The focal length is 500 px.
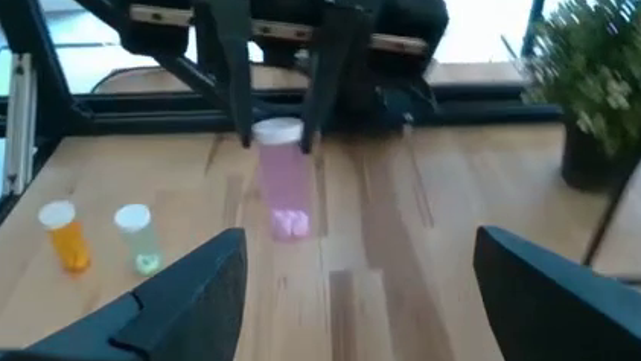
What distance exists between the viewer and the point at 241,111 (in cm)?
25.8

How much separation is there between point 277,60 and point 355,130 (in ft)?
1.037

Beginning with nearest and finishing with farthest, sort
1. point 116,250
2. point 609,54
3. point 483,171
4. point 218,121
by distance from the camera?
1. point 609,54
2. point 116,250
3. point 483,171
4. point 218,121

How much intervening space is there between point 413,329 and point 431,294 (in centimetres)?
3.8

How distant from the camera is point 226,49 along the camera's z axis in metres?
0.254

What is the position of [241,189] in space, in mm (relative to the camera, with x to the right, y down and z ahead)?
(-82, 9, 516)

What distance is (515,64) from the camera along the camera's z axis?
0.698 m

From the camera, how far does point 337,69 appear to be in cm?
26.0

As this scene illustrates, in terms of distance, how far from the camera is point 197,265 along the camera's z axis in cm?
8.5

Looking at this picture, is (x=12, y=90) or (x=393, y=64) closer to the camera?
(x=393, y=64)

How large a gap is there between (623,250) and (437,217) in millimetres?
164

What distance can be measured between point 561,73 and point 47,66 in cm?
52.7

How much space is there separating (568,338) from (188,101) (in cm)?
60.3

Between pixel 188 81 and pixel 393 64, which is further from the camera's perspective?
pixel 188 81

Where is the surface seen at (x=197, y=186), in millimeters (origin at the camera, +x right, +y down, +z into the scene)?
(-130, 6, 523)

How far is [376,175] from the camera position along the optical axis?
53.1 cm

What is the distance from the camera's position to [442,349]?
366 millimetres

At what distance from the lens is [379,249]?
0.446 m

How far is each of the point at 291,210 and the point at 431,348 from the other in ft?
0.569

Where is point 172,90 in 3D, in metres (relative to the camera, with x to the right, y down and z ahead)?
(-0.193, -0.118, 0.643)

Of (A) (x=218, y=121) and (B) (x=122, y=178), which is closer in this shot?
(B) (x=122, y=178)

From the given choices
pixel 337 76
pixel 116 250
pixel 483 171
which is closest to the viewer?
pixel 337 76

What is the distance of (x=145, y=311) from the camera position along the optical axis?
0.224 feet
